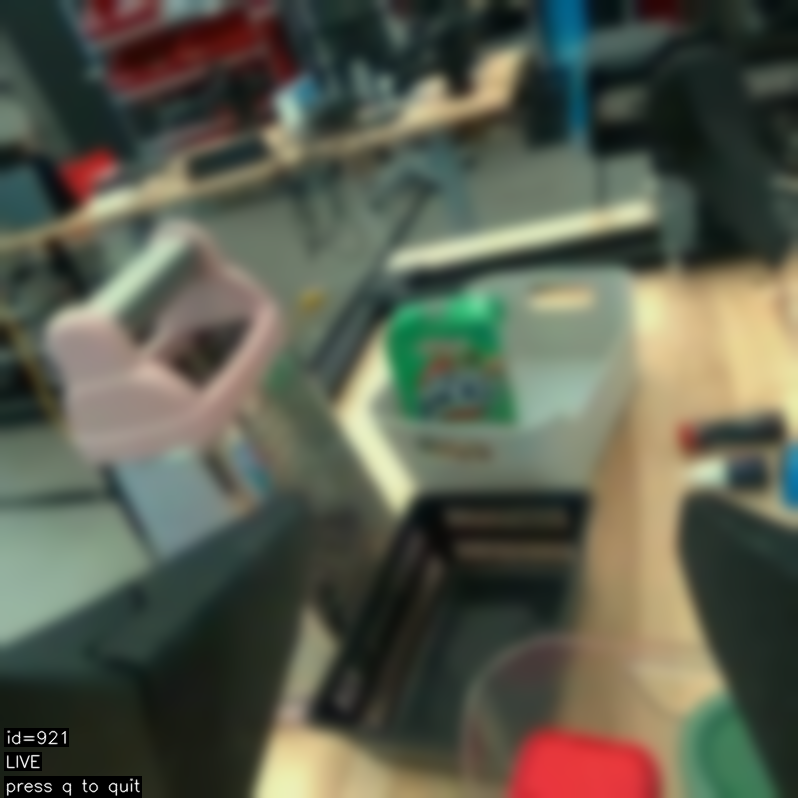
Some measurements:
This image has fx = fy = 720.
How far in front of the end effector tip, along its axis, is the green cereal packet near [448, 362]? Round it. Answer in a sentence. Looking down the gripper's axis, the fingertips are behind the green cereal packet near [448, 362] by 35 cm.
